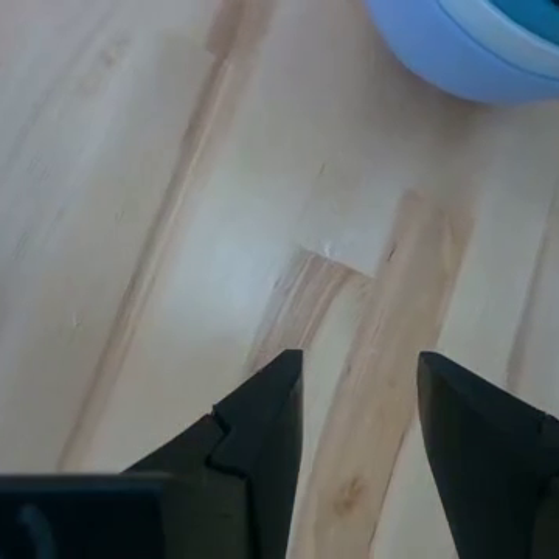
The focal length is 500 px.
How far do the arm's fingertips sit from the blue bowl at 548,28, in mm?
approximately 133 millimeters
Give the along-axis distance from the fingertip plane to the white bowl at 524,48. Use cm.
approximately 9.2 centimeters
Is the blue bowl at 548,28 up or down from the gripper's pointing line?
up
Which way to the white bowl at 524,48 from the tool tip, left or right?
right
